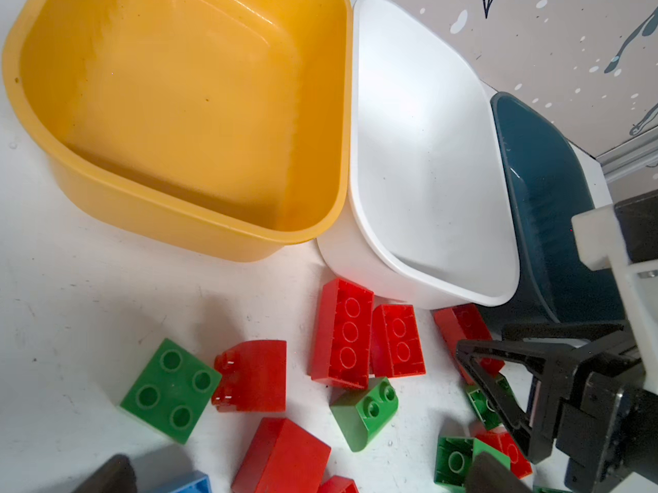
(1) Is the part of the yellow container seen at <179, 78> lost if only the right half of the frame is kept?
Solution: yes
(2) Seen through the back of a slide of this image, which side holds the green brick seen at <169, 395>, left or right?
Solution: right
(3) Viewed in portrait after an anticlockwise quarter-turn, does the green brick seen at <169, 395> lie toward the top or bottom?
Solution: bottom
